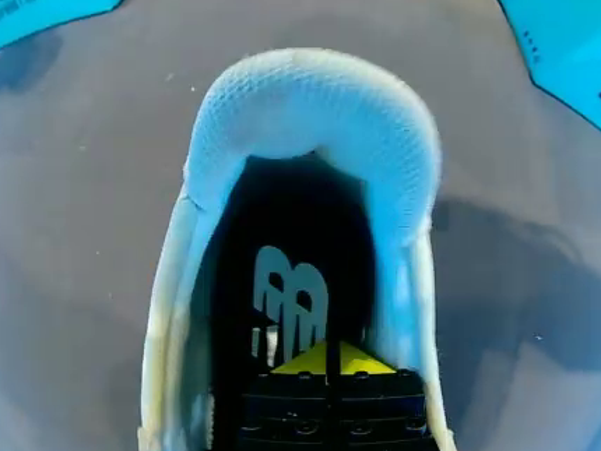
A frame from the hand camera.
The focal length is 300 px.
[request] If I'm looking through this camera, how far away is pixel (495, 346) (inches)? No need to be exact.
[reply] 6 in
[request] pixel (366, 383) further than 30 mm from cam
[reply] yes
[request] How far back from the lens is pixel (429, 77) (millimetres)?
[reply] 184 mm
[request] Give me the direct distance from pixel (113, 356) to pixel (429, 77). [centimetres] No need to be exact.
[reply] 28 cm
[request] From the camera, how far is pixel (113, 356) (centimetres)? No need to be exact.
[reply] 13 cm
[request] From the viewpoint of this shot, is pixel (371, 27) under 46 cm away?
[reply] yes
